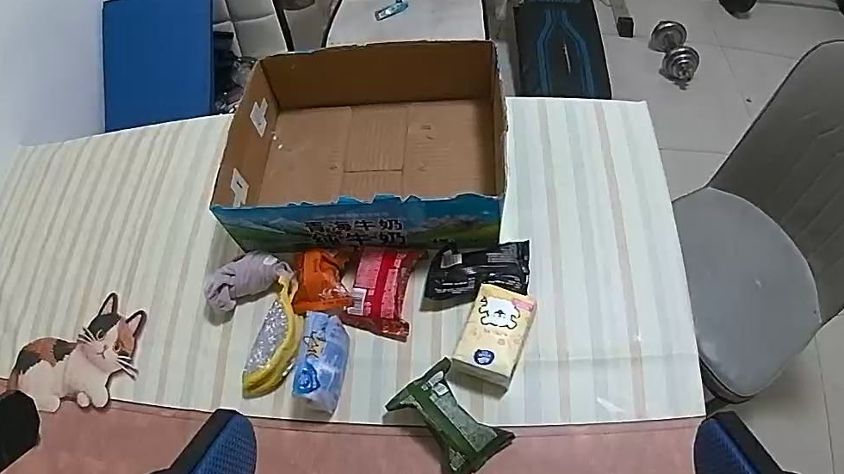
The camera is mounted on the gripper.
Which way would a fan aimed from the light blue tissue pack at [319, 355] at the cream tissue pack at [495, 336] push the air, left or right as seen by the camera?
A: left
B: right
-> B
As the camera sees it, on which side, right or left, is the light blue tissue pack at [319, 355] free to be touched without a sideways swipe also catching the green pack at [451, 422]?
A: left
B: right
-> A
